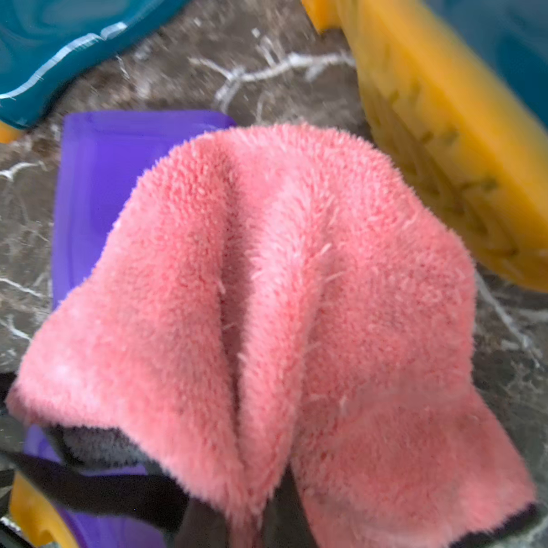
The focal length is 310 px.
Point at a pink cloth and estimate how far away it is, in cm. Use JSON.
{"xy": [315, 250], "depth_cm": 8.2}
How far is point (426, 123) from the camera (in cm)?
10.3
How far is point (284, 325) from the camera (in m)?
0.08
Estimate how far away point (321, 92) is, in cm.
19.5
